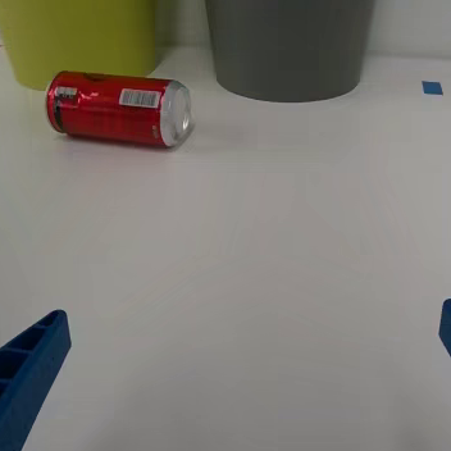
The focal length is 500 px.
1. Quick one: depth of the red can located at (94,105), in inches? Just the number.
15.2
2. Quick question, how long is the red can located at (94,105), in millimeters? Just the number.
112
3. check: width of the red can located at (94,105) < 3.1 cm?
No.
